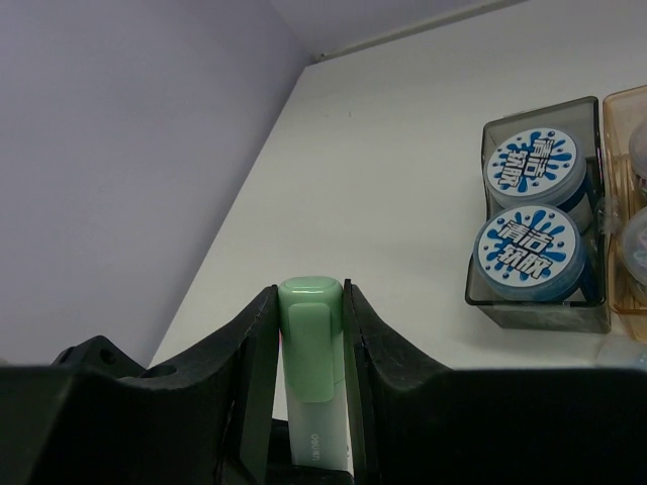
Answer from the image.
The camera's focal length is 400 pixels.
Question: What is the depth value of point [596, 138] (millimetres)?
Answer: 261 mm

Question: Depth estimate for point [341, 74], please. I need it in millimetres.
Answer: 645 mm

Question: Judging by depth only, is point [480, 215] nearer to the viewer than point [304, 23]?
Answer: yes

Question: Is the separation between point [140, 362] and the camera under 900 mm?
Answer: yes

Question: What's the distance from my viewpoint to point [563, 97] (millimetres)?
Answer: 367 mm

